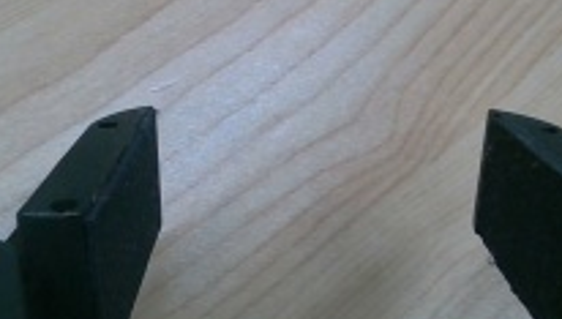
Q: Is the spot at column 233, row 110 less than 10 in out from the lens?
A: yep
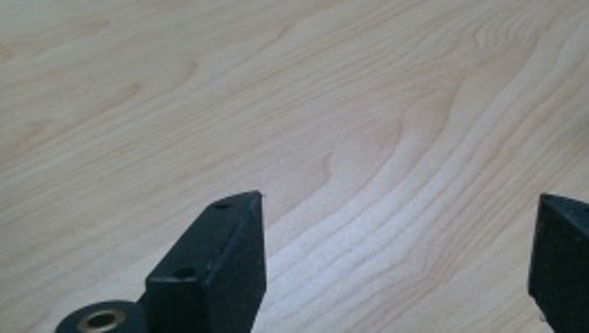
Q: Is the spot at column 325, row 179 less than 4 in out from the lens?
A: nope
